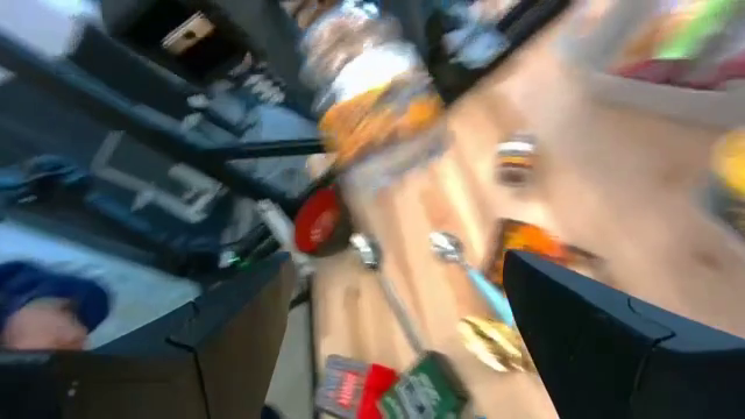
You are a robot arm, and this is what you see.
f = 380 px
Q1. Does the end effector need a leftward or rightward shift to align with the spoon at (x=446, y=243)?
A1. right

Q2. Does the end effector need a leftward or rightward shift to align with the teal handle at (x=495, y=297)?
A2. right

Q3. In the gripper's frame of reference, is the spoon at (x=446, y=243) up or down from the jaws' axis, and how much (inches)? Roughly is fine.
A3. 6 inches down

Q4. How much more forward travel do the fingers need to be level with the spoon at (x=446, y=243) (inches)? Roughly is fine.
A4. about 12 inches

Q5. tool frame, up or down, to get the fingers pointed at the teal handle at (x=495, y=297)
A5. down

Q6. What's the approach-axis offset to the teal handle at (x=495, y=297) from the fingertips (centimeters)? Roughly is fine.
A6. about 23 centimeters

